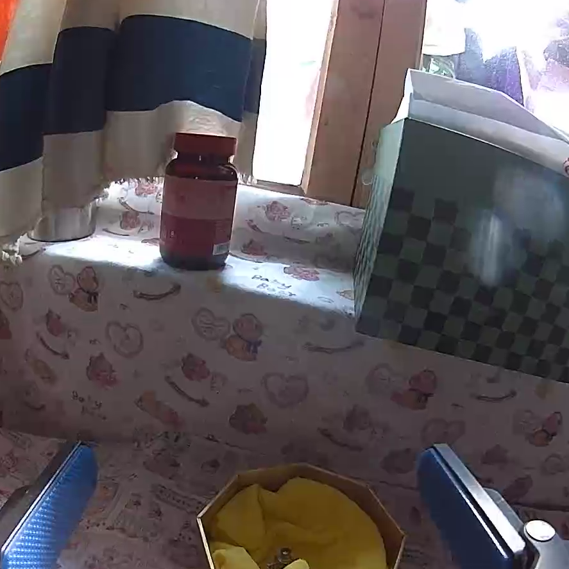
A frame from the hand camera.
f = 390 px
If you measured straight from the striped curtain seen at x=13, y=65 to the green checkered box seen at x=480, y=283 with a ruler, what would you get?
12 inches
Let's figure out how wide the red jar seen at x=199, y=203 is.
2 inches
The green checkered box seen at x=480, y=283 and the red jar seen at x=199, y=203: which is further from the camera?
the red jar
